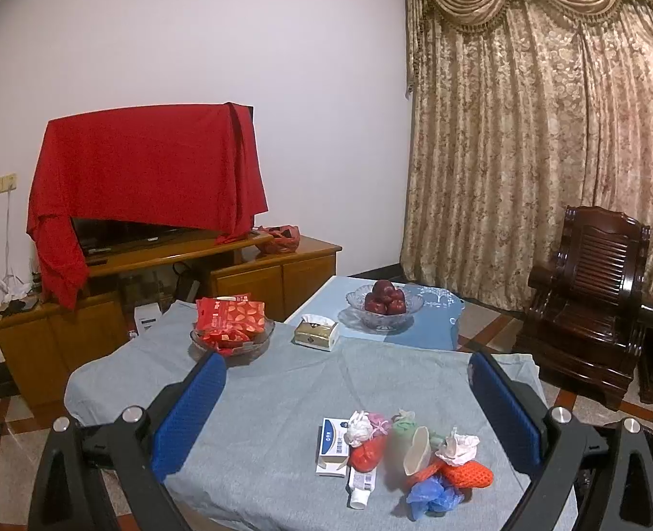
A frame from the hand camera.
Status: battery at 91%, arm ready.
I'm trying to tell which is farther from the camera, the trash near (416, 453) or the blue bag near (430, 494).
The trash
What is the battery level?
The battery is at 91%.
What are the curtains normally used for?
Covering a window
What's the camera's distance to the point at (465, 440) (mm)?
~396 mm
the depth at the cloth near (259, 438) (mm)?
~526 mm
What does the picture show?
A living room with a cloth-covered table holding assorted items, a wooden cabinet, a wooden chair and patterned curtains, seen past a gripper.
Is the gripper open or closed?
The gripper is open.
